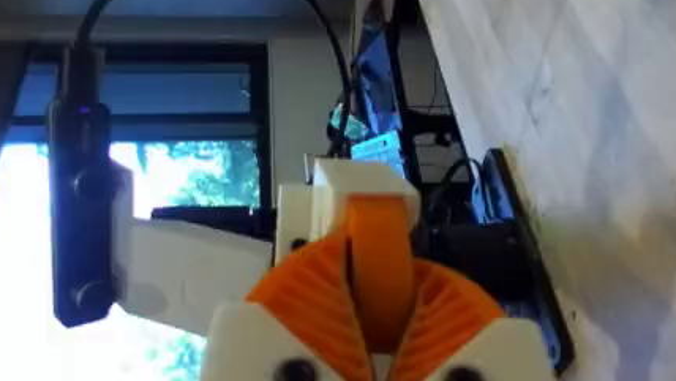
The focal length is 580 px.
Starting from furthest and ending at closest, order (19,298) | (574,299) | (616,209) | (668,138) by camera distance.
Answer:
(19,298) → (574,299) → (616,209) → (668,138)

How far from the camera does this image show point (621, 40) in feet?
1.09

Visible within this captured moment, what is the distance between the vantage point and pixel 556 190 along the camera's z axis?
41.2 cm

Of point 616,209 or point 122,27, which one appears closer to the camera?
point 616,209

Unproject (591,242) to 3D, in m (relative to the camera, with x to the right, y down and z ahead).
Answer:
(0.164, 0.034, 0.365)

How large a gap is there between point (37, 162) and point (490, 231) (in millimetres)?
3511

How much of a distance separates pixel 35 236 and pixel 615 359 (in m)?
3.46

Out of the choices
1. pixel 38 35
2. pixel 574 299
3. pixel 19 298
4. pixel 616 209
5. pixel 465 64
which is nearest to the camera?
pixel 616 209

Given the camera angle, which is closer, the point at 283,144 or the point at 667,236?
the point at 667,236

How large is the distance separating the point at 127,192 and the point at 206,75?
3.88 m

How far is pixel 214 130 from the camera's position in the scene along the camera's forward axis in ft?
12.88

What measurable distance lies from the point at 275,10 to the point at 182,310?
3862 millimetres

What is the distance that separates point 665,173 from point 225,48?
4.01 meters

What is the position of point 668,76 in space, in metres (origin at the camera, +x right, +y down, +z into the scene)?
(0.170, -0.059, 0.291)

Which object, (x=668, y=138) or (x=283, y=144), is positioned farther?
(x=283, y=144)

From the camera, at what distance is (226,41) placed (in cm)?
399.9

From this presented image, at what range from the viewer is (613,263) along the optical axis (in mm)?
340

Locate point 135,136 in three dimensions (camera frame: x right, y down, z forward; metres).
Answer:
(-1.310, -0.345, 3.845)

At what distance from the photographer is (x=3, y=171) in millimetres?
3379

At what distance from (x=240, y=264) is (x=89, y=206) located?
8.6 centimetres

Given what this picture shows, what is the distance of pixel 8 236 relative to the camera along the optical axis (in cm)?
324.4

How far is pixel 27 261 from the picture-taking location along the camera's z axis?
320.3cm

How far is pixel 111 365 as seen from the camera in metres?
3.05
